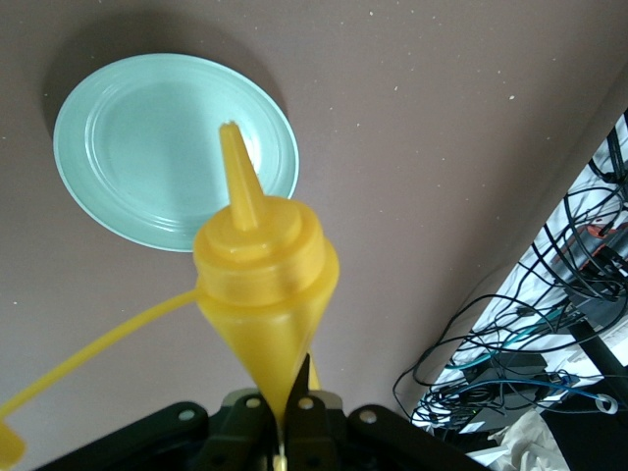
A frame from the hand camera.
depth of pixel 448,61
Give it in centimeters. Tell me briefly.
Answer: From the viewpoint of this photo, pixel 448,61 is 33.8 centimeters away.
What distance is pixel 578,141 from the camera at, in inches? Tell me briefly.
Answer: Pixel 578,141 is at a depth of 17.2 inches.
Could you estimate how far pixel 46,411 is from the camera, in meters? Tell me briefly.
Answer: Along the camera's viewing axis, pixel 46,411 is 0.619 meters out.
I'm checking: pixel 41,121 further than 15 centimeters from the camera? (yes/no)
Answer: yes
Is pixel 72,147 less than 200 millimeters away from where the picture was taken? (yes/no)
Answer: no
